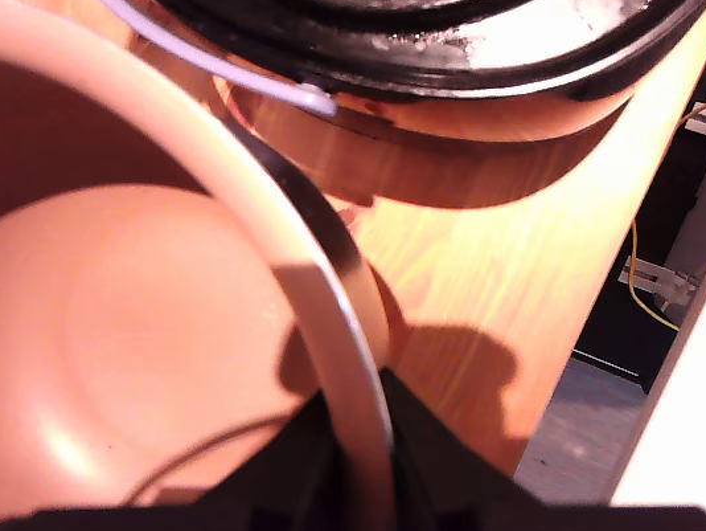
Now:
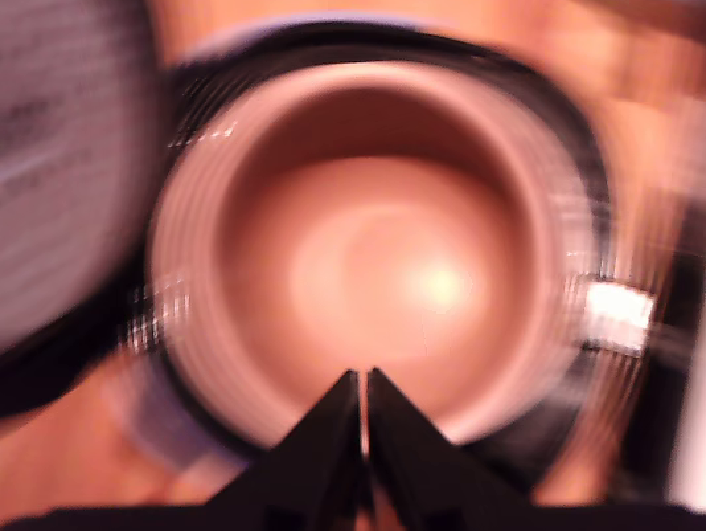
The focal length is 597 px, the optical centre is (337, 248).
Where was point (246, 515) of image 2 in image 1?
on the gripper
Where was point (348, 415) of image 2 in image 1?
on the gripper
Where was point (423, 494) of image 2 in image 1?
on the gripper
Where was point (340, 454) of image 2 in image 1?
on the gripper
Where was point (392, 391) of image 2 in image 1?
on the gripper
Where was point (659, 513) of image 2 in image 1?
on the gripper
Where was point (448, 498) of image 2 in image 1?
on the gripper
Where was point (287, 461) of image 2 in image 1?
on the gripper
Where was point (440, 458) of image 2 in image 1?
on the gripper
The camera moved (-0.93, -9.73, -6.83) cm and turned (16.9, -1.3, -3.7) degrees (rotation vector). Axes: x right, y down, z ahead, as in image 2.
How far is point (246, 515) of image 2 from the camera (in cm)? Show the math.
Same point in image 1: it moves with the camera, so can't triangulate
Estimated depth ≈ 5.9 cm
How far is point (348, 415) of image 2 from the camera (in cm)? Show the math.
Same point in image 1: it moves with the camera, so can't triangulate
Estimated depth ≈ 10.8 cm
